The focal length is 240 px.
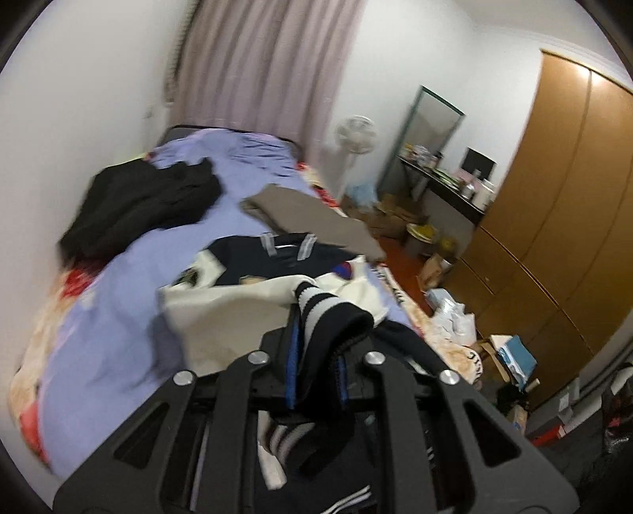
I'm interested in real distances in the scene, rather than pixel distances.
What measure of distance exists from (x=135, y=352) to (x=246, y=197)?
0.757m

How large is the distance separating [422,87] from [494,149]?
837 mm

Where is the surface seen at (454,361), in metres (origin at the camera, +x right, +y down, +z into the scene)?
(0.389, 0.294, 0.546)

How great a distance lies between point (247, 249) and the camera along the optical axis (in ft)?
1.986

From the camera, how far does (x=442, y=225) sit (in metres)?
2.120

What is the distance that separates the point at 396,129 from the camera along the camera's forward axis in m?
1.903

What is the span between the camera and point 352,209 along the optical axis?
2176mm

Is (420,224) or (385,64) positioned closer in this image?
(385,64)

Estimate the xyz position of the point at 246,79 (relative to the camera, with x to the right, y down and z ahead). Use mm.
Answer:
(-474, -1230, 1319)

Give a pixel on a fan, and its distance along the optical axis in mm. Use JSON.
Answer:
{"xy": [356, 134], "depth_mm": 1675}

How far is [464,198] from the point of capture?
1.423m

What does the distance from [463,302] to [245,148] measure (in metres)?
1.777

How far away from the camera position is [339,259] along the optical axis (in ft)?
2.364

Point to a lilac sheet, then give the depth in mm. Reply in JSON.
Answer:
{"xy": [130, 276], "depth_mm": 378}

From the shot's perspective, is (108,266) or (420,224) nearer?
(108,266)

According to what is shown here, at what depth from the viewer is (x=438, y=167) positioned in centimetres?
195.2

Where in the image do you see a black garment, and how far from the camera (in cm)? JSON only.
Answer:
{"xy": [146, 202], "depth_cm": 55.3}

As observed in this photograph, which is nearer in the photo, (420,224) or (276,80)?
(276,80)

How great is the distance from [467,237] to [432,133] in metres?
1.027

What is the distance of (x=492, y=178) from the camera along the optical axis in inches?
62.92
